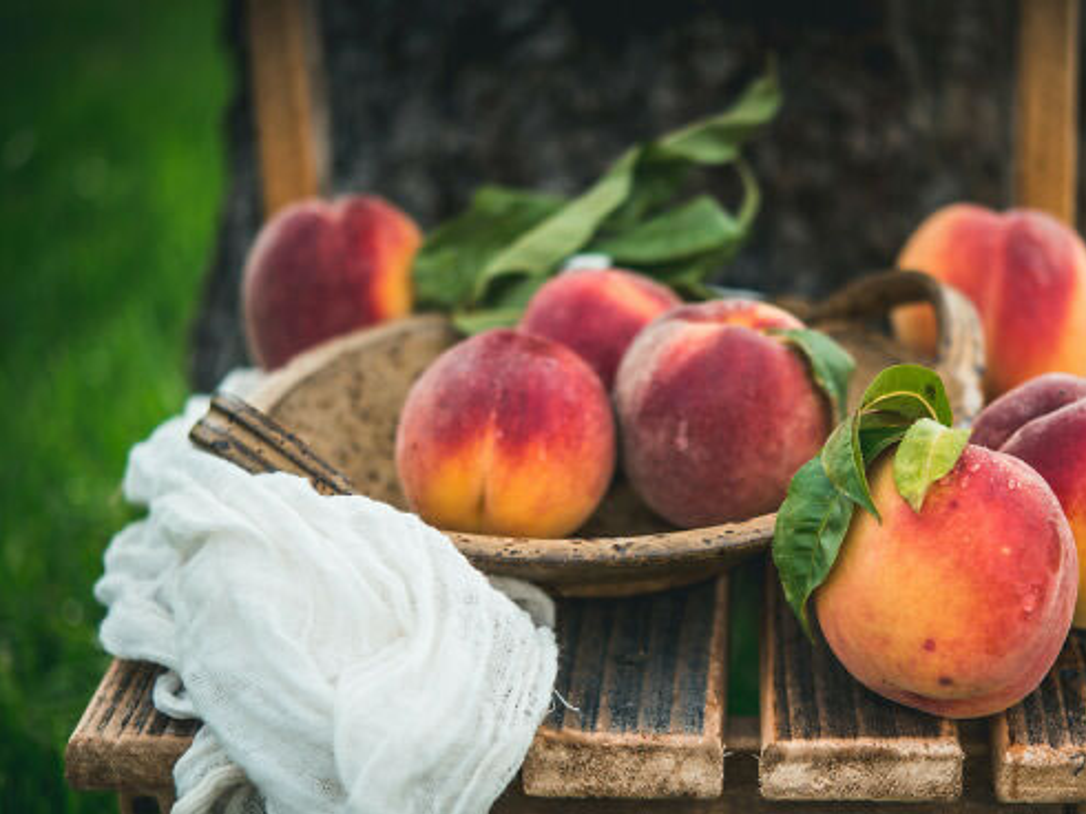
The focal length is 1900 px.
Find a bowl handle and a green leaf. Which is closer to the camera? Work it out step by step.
Bowl handle: at (945, 312), depth ≈ 68.0 cm
Green leaf: at (644, 195), depth ≈ 78.3 cm
Comparison: 68.0 < 78.3
Closer to the camera: bowl handle
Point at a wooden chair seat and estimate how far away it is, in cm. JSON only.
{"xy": [801, 726], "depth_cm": 54.9}
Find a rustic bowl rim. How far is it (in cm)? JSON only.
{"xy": [503, 543], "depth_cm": 56.5}
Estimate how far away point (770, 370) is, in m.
0.602
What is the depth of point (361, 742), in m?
0.518
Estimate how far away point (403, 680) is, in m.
0.531
